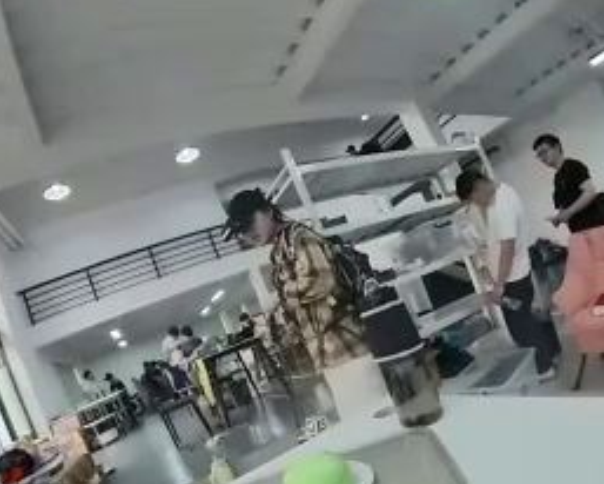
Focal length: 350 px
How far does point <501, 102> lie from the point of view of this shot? I'd say 472.4 cm.
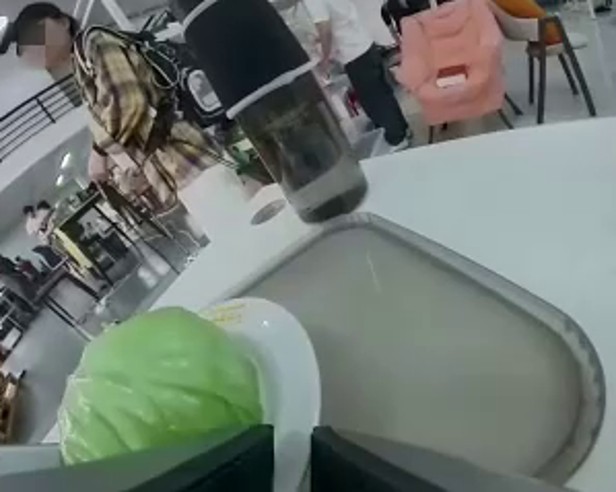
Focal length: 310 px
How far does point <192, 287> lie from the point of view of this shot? I'd say 36.8 cm.
